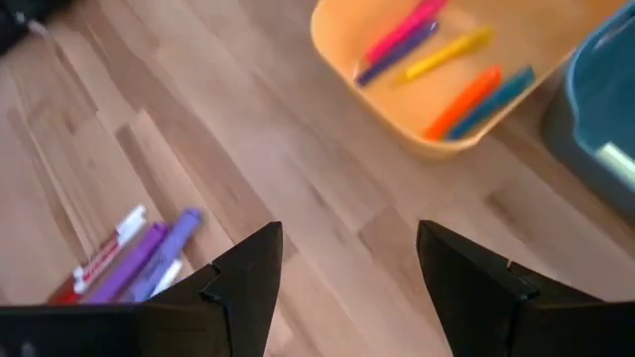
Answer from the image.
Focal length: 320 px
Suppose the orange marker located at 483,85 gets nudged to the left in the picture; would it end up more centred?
yes
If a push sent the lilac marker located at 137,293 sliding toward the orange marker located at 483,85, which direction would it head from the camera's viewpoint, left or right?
right
